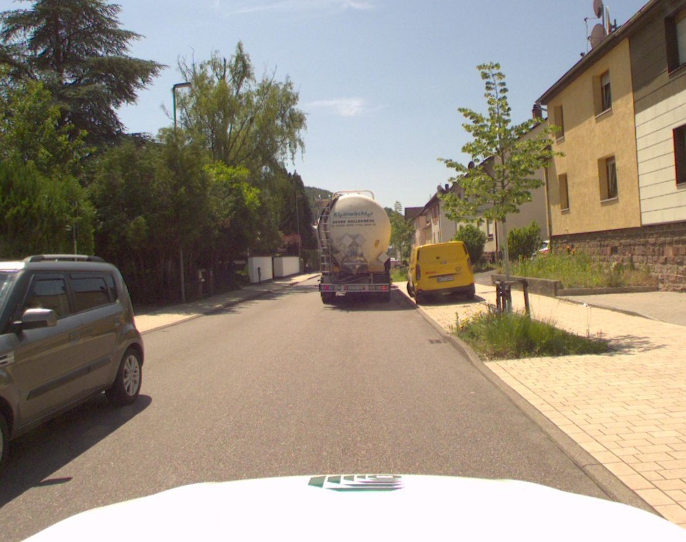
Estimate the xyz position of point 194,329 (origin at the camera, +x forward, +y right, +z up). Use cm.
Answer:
(1351, -349, -134)

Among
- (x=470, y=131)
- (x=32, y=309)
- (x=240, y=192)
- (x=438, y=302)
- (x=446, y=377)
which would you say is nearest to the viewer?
(x=32, y=309)

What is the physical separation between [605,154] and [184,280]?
51.0 ft

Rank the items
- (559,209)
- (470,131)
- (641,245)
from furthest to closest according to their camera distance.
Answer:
(559,209) > (641,245) > (470,131)

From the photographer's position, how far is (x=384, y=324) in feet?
44.8

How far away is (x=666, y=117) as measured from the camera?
14.8 meters

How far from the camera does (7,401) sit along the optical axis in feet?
13.7

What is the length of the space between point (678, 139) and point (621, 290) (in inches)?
168

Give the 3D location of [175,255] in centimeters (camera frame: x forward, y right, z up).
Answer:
(2107, -615, 58)

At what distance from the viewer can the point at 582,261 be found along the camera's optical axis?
1890 centimetres

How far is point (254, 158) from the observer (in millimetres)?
35228

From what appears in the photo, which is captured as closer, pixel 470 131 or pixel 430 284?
pixel 470 131

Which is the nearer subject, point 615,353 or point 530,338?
point 615,353

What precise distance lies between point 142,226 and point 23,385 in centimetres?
1470

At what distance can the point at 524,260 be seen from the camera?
2049 centimetres

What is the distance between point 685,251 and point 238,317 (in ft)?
39.6

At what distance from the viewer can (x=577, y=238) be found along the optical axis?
2197 centimetres

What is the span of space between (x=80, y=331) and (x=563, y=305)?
40.3 ft

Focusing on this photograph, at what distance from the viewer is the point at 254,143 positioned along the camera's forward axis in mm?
36695

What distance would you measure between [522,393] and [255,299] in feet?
63.0

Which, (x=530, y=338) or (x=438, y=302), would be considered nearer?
(x=530, y=338)

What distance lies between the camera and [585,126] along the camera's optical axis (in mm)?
20161

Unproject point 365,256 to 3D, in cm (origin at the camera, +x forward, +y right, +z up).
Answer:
(1855, 71, 47)
